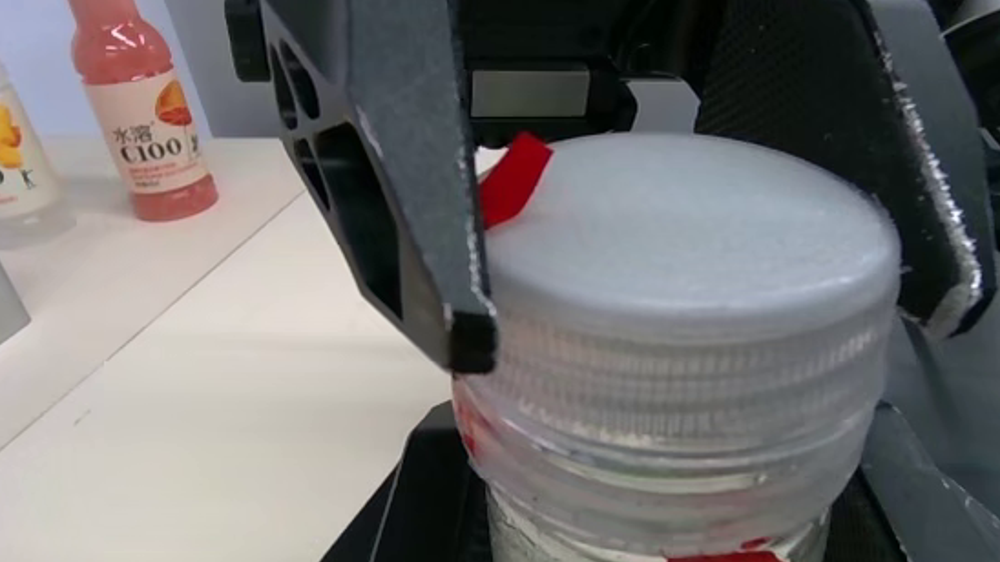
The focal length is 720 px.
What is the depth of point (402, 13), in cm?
6.4
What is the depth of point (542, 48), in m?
0.109
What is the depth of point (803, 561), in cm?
6.2
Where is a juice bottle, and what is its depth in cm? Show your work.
Location: (123, 59)
Opposite edges: (86, 88), (170, 54)
Span in pixels = √((170 - 86)² + (88 - 54)²) = 91 px
Actual span ≈ 6.1 cm
Distance from the camera = focal length · actual span / span in pixels = 720 · 6.1 / 91 = 48.3 cm
